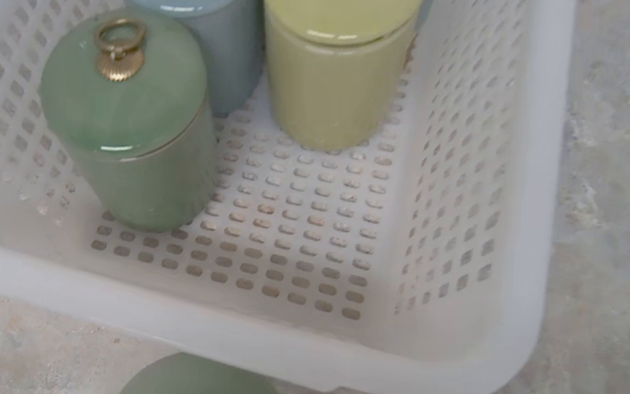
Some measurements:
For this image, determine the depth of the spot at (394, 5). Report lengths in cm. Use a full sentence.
The camera is separated from the spot at (394, 5) by 24.0cm.
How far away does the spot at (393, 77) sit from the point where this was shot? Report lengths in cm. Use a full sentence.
The distance from the camera to the spot at (393, 77) is 27.1cm.
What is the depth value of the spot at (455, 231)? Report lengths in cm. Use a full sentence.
From the viewpoint of this photo, the spot at (455, 231) is 22.4cm away.
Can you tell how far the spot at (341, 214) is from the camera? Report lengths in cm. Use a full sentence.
Looking through the camera, the spot at (341, 214) is about 30.3cm away.
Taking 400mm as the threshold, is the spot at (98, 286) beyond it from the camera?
No.
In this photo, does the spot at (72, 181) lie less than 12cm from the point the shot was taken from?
No.
